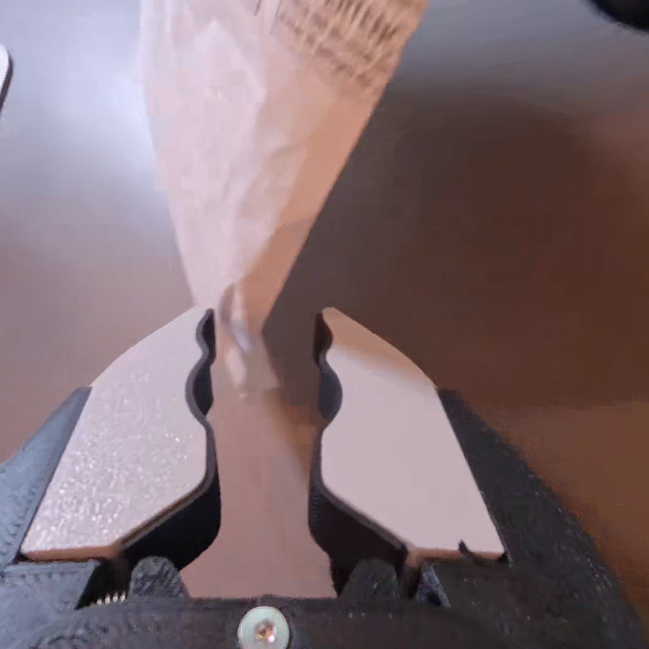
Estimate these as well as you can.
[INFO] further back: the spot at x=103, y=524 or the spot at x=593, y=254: spot at x=593, y=254
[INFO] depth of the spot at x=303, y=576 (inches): 7.3
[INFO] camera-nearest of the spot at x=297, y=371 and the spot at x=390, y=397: spot at x=390, y=397
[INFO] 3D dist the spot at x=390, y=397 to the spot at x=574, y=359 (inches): 5.3
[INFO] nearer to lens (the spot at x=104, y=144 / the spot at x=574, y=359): spot at x=574, y=359
